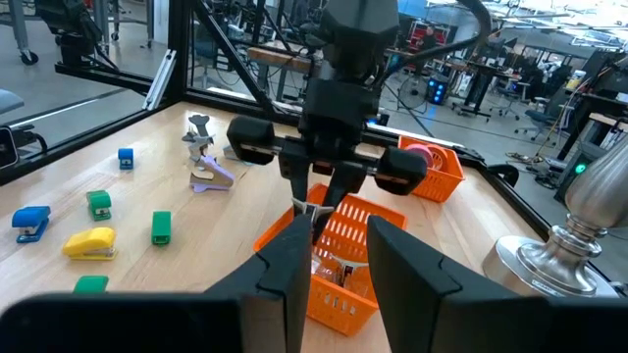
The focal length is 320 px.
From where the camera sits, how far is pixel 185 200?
39.0 centimetres

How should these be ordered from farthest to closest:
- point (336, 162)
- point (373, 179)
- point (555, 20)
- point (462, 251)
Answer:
point (555, 20) → point (373, 179) → point (462, 251) → point (336, 162)

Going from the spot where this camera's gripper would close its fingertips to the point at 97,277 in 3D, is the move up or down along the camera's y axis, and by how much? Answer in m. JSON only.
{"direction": "down", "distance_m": 0.058}

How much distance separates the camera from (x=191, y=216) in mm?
365

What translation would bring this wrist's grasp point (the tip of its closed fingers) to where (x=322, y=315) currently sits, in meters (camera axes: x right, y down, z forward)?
(-0.002, 0.097, 0.153)

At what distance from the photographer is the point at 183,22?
65.2cm

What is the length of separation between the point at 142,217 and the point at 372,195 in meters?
0.33

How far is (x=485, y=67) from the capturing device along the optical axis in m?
3.74

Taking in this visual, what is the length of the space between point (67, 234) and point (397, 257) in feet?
1.12

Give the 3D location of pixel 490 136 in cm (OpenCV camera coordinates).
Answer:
(203.6, -45.1, 360.9)

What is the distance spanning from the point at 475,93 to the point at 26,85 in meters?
4.51

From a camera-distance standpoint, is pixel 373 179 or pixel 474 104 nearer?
pixel 373 179

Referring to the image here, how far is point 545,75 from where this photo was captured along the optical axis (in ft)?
12.09

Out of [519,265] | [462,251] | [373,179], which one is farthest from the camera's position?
[373,179]

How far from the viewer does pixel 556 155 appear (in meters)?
3.65

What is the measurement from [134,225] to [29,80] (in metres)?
3.12

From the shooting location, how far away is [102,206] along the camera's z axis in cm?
32.2

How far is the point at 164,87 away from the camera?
67.7cm

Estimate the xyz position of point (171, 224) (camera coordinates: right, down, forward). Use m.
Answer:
(-0.154, 0.052, 0.345)

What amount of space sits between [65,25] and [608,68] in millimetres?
4125

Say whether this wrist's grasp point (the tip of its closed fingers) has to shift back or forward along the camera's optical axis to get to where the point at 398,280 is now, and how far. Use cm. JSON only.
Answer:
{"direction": "back", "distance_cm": 3.4}

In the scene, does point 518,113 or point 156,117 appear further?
point 518,113

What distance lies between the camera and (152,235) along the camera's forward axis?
303 millimetres

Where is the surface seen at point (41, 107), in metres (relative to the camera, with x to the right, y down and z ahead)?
(-1.843, -0.469, 2.138)

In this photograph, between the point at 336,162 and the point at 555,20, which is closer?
the point at 336,162

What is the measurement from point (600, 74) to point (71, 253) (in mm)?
4223

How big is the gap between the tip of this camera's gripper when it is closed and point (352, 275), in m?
0.24
